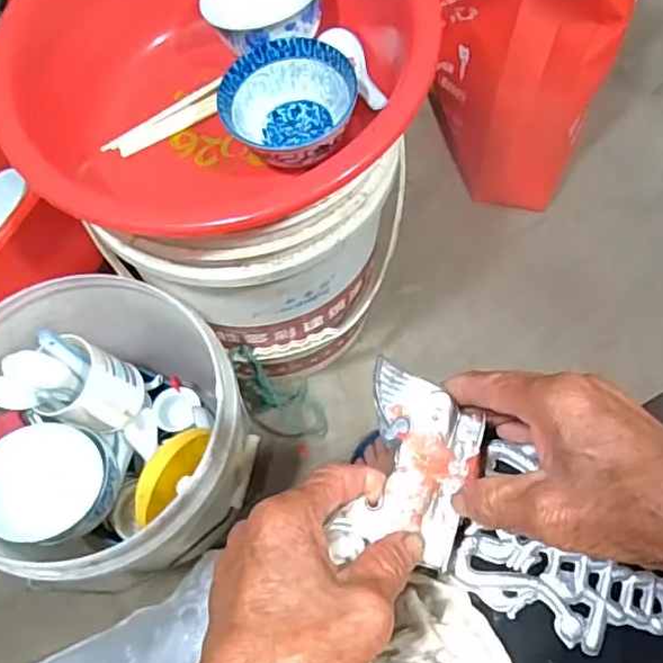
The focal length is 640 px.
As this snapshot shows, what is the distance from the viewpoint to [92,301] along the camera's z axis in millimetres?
638

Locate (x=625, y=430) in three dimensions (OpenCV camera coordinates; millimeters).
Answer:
(112, 38, 243)

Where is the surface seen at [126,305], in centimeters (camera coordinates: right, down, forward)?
(-20.8, -2.6, 65.5)

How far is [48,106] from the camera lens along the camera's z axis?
0.546 metres

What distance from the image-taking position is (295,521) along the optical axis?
249mm

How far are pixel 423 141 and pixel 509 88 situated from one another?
0.173 metres

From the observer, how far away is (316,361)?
0.772m

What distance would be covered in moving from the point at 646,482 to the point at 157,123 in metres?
0.498

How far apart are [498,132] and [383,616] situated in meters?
0.750

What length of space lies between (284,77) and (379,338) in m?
0.377

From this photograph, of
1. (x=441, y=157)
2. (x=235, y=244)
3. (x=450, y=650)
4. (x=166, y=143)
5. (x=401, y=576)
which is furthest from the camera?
(x=441, y=157)

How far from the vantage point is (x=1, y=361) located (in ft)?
2.028

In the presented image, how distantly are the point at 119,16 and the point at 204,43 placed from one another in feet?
0.270

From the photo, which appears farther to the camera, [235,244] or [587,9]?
[587,9]

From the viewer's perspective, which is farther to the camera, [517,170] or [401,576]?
[517,170]

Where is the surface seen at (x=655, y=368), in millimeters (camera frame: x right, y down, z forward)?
(423, 48, 831)

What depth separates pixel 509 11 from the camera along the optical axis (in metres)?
0.784

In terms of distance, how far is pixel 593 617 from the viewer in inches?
11.68

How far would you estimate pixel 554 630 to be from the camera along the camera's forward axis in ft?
0.975

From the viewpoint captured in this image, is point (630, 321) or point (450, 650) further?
point (630, 321)

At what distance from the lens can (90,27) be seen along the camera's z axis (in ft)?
1.864

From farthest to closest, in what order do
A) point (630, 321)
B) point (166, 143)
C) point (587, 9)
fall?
point (630, 321) → point (587, 9) → point (166, 143)

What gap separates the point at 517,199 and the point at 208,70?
0.463m
